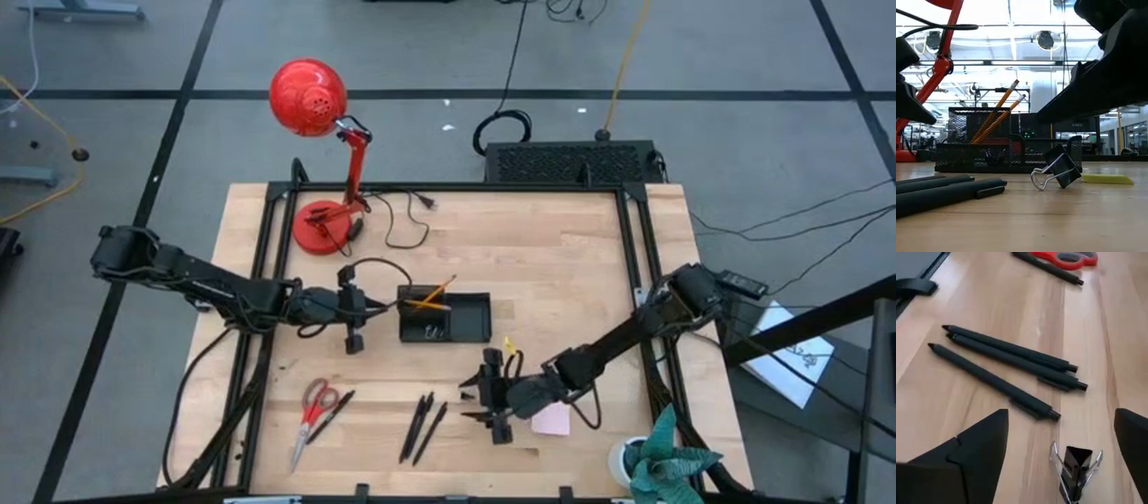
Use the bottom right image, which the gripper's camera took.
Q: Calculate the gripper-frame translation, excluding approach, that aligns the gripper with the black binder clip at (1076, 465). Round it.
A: Translate 0 in right and 1 in down.
